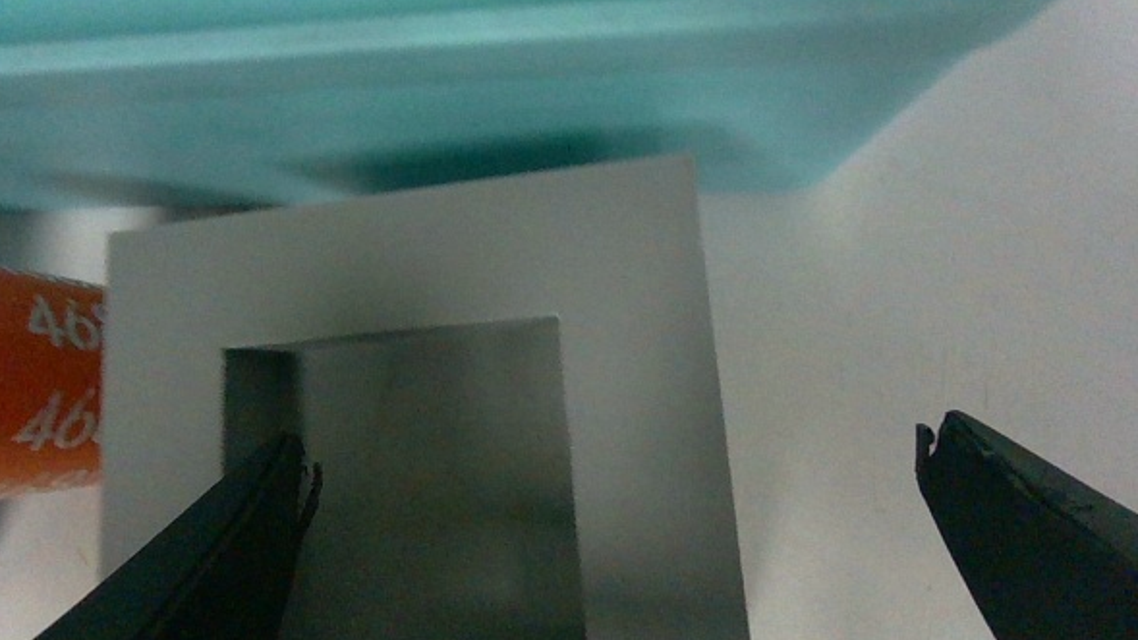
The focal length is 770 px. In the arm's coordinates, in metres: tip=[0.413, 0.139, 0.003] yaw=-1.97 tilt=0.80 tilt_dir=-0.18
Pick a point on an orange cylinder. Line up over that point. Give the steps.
Orange cylinder: at (2, 345)
Spot straight below the gripper: (586, 439)
Error right in the image ≈ -0.102 m
Error up in the image ≈ 0.015 m
Image right, in the arm's axes = (cos(yaw), sin(yaw)) = (cos(-1.97), sin(-1.97)) = (-0.389, -0.921)
Image up, in the arm's axes = (-sin(yaw), cos(yaw)) = (0.921, -0.389)
Move = error right × image right + error up × image up = -0.102 × (-0.389, -0.921) + 0.015 × (0.921, -0.389) = (0.053, 0.088) m
Target = tip + move = (0.413, 0.139) + (0.053, 0.088) = (0.466, 0.227) m
Distance to move = √(0.053² + 0.088²) = 0.103 m
Already lined up (within 0.02 m)? 0.103 ≥ 0.02, so no
